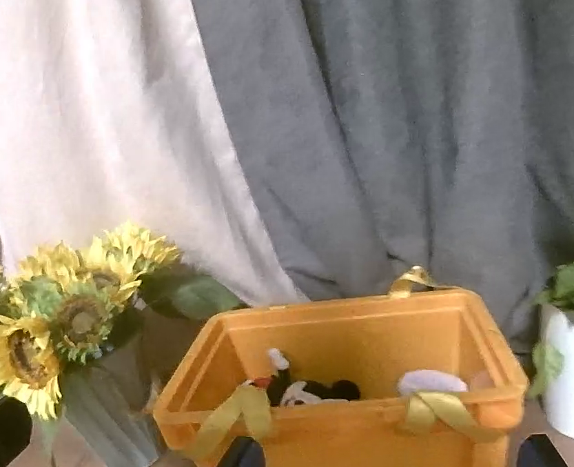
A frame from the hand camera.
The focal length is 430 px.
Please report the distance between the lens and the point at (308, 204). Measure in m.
About 0.47 m

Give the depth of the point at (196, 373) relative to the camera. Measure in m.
About 0.37 m

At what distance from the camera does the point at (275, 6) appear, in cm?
About 39 cm

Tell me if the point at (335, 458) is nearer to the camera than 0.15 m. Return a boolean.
False

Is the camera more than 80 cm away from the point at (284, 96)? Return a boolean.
False

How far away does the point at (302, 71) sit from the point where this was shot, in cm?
About 41 cm

